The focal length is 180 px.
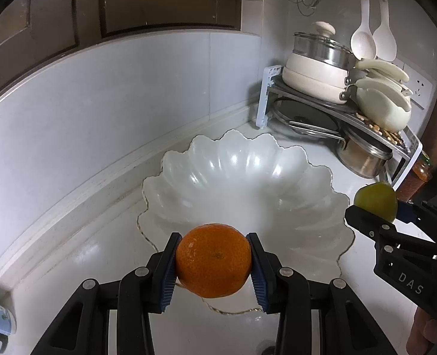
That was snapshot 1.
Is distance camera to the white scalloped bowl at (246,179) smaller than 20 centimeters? no
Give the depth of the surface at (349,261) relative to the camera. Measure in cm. 21.5 centimeters
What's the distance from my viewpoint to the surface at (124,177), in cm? 28.2 centimeters
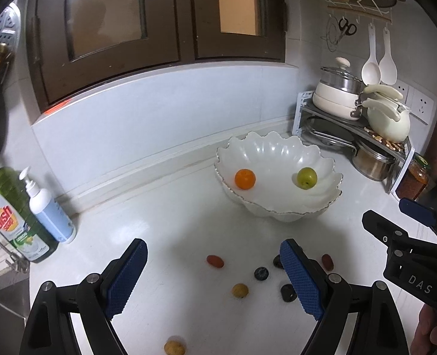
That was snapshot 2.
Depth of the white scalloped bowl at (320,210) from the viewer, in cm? 26.5 centimeters
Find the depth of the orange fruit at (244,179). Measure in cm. 38.0 centimeters
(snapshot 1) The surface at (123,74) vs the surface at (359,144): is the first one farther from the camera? no
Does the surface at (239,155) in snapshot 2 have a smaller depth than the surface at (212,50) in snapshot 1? no
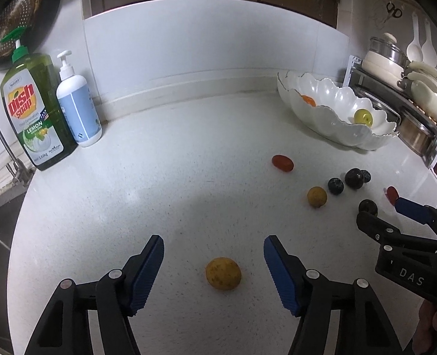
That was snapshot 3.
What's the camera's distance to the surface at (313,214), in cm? 17.8 centimeters
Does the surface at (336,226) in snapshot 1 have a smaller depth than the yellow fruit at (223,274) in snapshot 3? no
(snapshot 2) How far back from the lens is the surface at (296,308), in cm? 20.4 centimeters
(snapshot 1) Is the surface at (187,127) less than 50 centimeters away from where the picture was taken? yes
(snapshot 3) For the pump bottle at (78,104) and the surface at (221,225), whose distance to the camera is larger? the pump bottle at (78,104)
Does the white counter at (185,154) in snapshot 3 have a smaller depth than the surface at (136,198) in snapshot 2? yes
